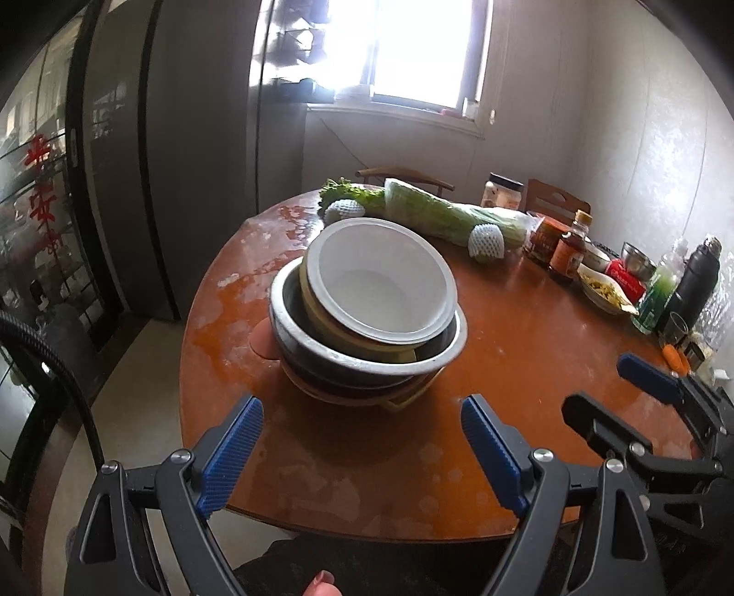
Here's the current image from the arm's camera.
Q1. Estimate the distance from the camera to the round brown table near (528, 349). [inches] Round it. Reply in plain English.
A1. The round brown table near (528, 349) has a depth from the camera of 12 in.

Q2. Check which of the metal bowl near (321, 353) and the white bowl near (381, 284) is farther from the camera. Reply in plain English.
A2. For the metal bowl near (321, 353) versus the white bowl near (381, 284), the deeper object is the white bowl.

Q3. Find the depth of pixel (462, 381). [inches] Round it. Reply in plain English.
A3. Measured from the camera, pixel (462, 381) is 10 in away.

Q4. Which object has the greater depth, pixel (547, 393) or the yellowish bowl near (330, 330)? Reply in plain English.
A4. Measured from the camera, the farther of pixel (547, 393) and the yellowish bowl near (330, 330) is pixel (547, 393).

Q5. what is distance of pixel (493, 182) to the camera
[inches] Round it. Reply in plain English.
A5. From the lens, pixel (493, 182) is about 23 in away.

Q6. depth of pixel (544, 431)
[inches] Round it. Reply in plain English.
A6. Measured from the camera, pixel (544, 431) is 8 in away.

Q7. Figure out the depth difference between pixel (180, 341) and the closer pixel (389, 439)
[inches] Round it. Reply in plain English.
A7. Relative to pixel (389, 439), pixel (180, 341) is further back by 37 in.

